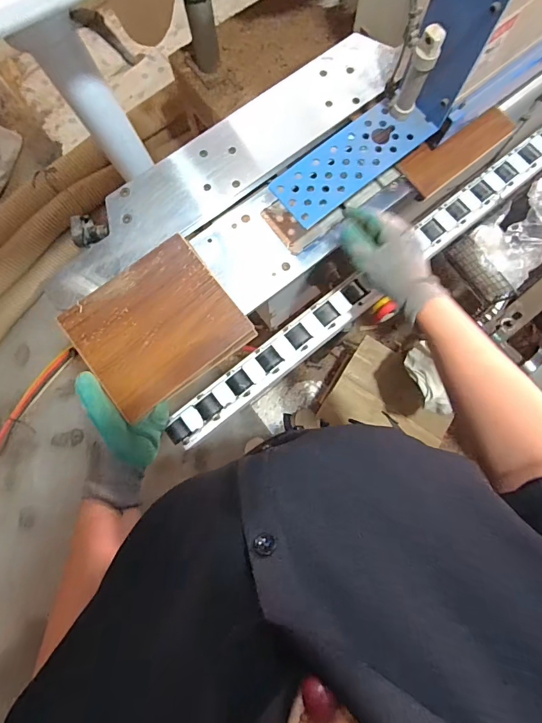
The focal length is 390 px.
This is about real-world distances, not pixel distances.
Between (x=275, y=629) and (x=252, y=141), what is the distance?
0.540 meters

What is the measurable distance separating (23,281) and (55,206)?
0.322 meters

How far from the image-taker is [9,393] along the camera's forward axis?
5.043 ft

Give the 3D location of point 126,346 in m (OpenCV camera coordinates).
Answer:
(-0.176, -0.022, 0.483)

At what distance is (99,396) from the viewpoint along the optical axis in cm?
45.4

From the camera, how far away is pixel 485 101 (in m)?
0.474

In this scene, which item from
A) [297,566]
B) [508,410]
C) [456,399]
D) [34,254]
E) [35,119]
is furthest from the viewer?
[35,119]

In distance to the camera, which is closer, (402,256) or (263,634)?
(263,634)

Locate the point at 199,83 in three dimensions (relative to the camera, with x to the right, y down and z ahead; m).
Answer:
(-0.177, -0.693, 0.904)

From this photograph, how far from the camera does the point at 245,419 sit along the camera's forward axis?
141.3 cm

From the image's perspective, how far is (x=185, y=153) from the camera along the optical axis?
514mm

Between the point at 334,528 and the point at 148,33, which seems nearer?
the point at 334,528

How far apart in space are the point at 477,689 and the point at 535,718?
20 mm

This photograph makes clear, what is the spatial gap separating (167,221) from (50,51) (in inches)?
8.28

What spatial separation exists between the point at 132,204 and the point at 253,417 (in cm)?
100.2

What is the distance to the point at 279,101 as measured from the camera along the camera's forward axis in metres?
0.521

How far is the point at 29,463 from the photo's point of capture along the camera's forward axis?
152.9 cm

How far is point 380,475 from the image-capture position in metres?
0.257

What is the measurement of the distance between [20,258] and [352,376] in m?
1.320

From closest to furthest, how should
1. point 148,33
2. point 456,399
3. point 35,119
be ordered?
point 456,399 < point 148,33 < point 35,119

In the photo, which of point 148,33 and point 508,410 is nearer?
point 508,410

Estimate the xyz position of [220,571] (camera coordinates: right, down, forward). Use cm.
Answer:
(-2.8, 11.7, 23.4)

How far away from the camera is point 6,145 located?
1.592 metres
